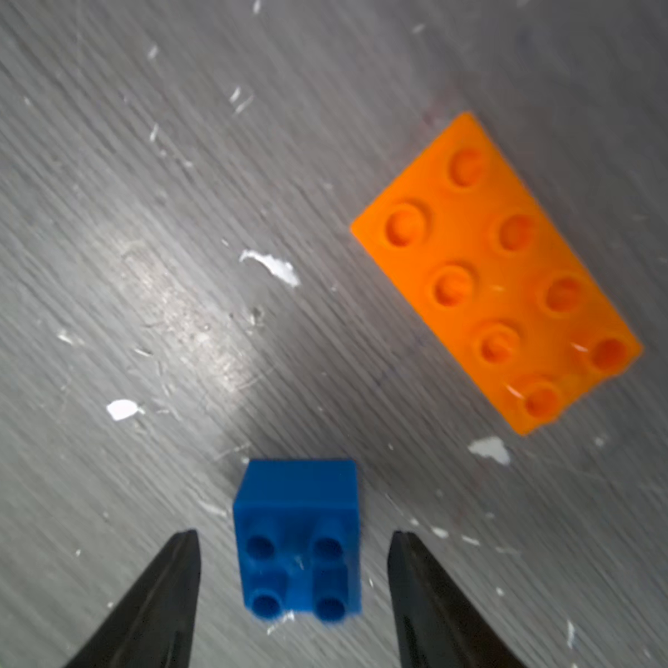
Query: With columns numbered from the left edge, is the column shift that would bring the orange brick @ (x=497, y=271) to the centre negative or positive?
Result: Negative.
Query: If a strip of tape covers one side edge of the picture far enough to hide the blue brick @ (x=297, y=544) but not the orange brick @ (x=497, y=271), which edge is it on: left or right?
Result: Left.
